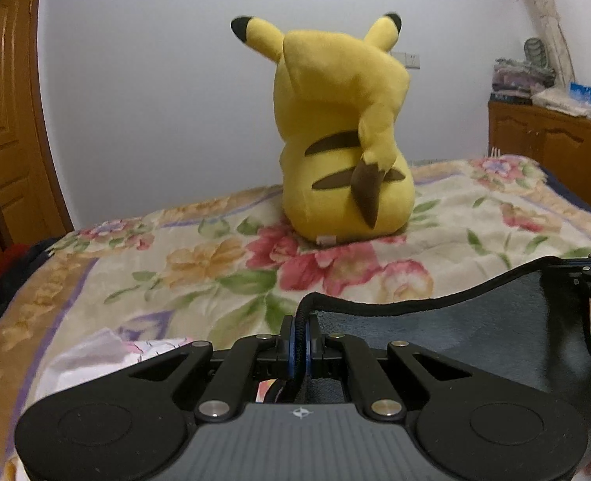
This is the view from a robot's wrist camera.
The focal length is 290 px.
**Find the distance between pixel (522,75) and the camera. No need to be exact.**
Around 104cm

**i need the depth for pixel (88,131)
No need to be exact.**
Around 118cm

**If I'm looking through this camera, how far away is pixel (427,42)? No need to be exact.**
Around 121cm

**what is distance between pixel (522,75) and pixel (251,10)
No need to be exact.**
Around 147cm

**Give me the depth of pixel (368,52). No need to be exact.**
Around 35cm

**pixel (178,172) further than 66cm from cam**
Yes

